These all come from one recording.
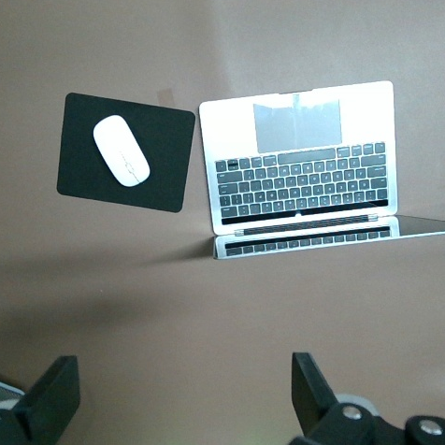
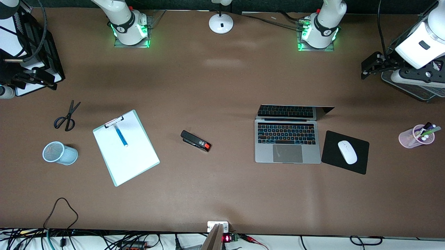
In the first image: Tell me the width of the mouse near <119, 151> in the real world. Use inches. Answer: Roughly 2.3 inches
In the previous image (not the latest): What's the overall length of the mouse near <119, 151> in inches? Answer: Roughly 4.4 inches
